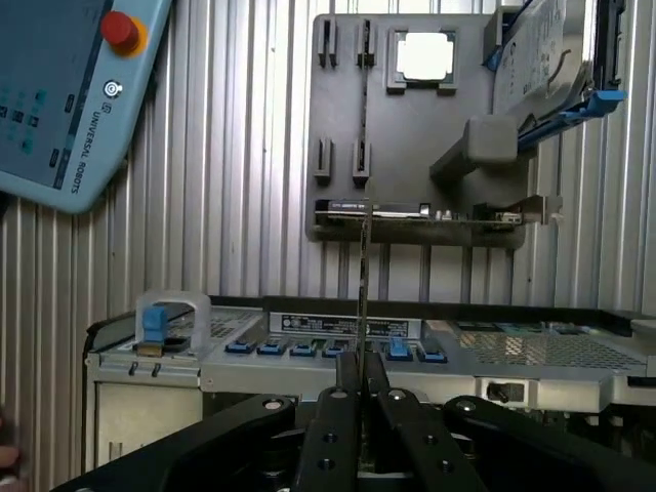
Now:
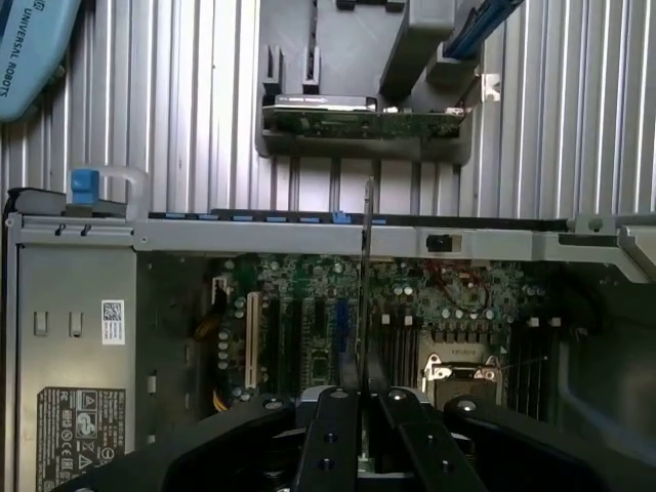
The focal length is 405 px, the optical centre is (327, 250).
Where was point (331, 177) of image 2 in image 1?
[380, 260]
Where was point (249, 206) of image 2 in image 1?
[299, 290]
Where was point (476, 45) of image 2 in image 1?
[532, 143]
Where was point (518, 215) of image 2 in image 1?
[574, 302]
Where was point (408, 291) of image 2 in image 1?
hidden
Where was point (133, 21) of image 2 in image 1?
[189, 111]
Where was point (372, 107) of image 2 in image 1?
[425, 212]
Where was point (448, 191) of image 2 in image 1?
[500, 274]
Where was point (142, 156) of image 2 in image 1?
[197, 241]
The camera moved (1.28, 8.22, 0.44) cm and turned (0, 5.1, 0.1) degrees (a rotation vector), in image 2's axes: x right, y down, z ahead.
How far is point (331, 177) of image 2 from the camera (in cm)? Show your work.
Same point in image 1: (380, 260)
Lens distortion: small
Without the rotation = (380, 260) rotated by (0, -5.1, -0.1) degrees = (344, 260)
Disparity in y = 260 - 177 = 83 px
Pixels from centre = 260 - 250 = 10 px
Depth = (focal length × move down - pixels from centre × move ahead) / disparity = (405 × 8.22 - 10 × 0.44) / 83 = (3329.1 - 4.4) / 83 = 3324.7 / 83 = 40.1 cm
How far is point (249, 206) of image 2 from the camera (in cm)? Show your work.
Same point in image 1: (299, 290)
Lens distortion: small
Without the rotation = (299, 290) rotated by (0, -5.1, -0.1) degrees = (263, 290)
Disparity in y = 290 - 206 = 84 px
Pixels from centre = 290 - 250 = 40 px
Depth = (focal length × move down - pixels from centre × move ahead) / disparity = (405 × 8.22 - 40 × 0.44) / 84 = (3329.1 - 17.6) / 84 = 3311.5 / 84 = 39.4 cm
